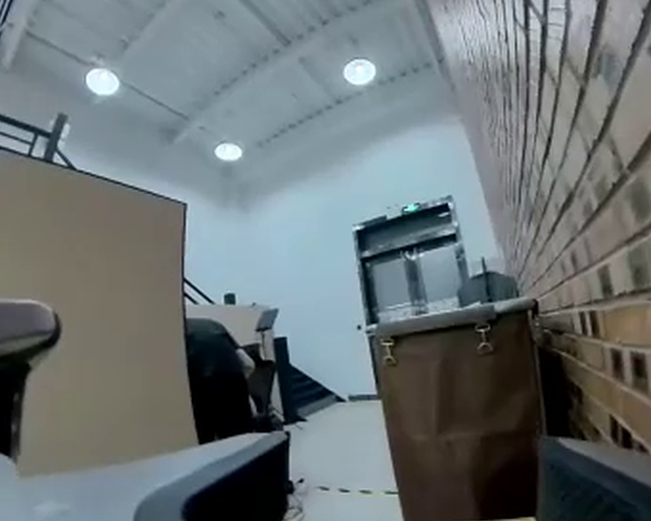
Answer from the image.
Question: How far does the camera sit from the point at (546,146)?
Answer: The camera is 16.5 in from the point at (546,146).

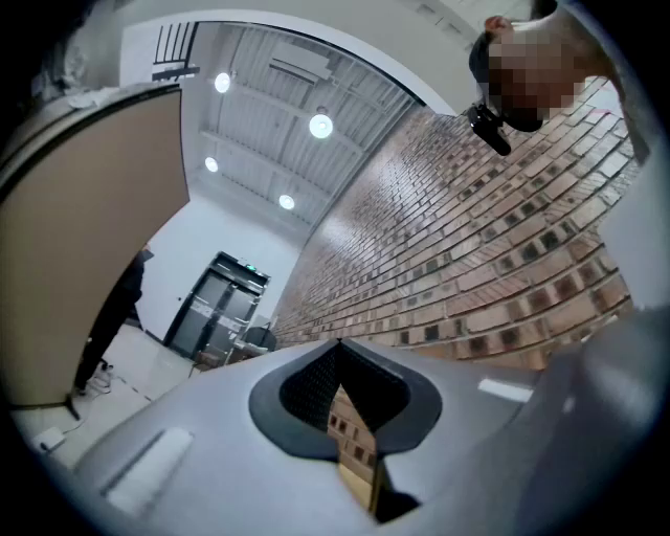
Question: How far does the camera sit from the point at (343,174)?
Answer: The camera is 185.1 in from the point at (343,174).

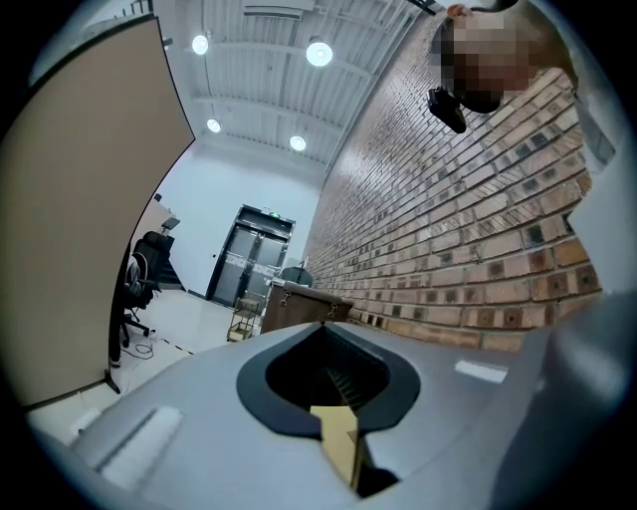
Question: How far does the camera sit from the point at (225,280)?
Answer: The camera is 155.3 in from the point at (225,280).

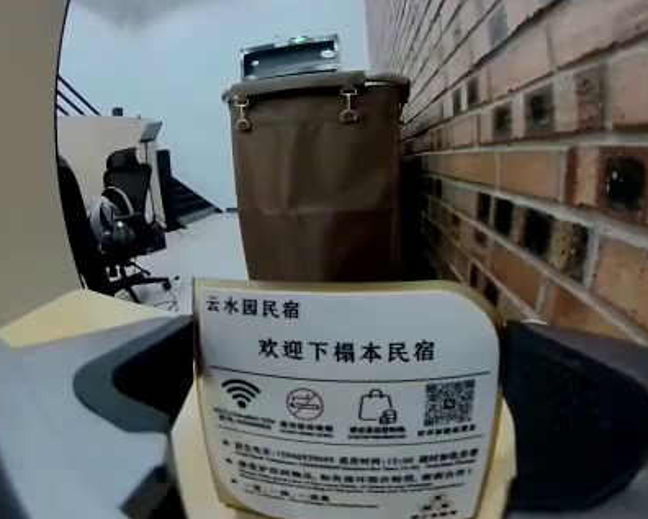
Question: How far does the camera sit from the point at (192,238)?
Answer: The camera is 122.9 in from the point at (192,238).

